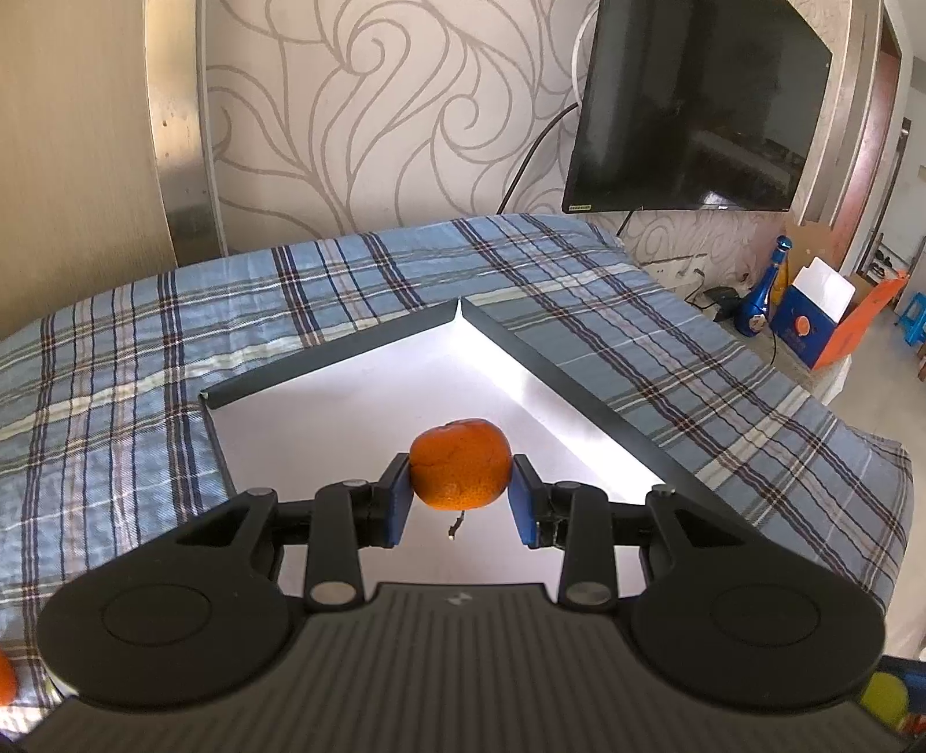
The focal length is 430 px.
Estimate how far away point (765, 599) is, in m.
0.049
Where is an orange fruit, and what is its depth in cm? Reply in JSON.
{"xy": [461, 461], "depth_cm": 13.2}
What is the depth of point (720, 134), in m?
0.625
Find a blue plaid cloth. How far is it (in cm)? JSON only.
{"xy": [107, 461], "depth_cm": 19.6}
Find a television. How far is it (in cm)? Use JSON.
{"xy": [702, 100], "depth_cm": 55.1}
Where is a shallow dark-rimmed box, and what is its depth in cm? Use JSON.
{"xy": [326, 414], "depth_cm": 23.8}
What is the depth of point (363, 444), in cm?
22.9
